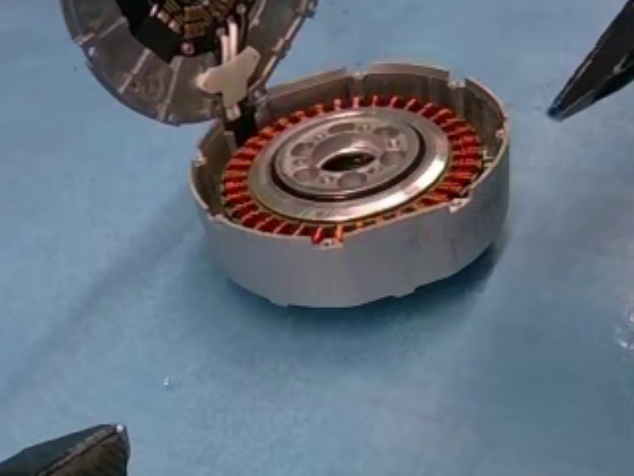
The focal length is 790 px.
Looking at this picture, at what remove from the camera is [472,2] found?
0.36m

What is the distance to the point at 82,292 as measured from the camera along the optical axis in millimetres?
238

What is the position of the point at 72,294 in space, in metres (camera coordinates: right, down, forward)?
(-0.075, 0.018, 0.238)

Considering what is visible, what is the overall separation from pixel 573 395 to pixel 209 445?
8.8cm

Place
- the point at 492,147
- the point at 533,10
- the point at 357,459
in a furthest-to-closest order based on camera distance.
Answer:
the point at 533,10, the point at 492,147, the point at 357,459

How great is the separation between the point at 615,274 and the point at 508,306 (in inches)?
1.23

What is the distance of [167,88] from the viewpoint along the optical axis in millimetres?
227

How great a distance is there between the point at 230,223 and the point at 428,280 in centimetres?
5.4

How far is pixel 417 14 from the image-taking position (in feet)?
1.18

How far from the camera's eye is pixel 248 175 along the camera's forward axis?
229mm

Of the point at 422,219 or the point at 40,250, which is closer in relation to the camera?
the point at 422,219

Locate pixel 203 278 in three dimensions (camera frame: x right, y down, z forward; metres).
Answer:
(-0.034, 0.013, 0.235)

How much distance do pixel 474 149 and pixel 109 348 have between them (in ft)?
0.38

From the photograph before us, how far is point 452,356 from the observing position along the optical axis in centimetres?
19.7

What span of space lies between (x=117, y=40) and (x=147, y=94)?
0.054 ft

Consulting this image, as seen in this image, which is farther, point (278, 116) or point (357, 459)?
point (278, 116)

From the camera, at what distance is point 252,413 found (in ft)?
0.62

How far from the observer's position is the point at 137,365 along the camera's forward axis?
0.21 metres

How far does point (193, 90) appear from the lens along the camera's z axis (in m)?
0.23

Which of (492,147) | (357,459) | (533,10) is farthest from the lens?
(533,10)

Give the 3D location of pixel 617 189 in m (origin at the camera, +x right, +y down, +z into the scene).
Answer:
(0.091, -0.014, 0.239)

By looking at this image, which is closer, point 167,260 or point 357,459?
point 357,459

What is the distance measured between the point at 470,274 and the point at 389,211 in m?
0.03
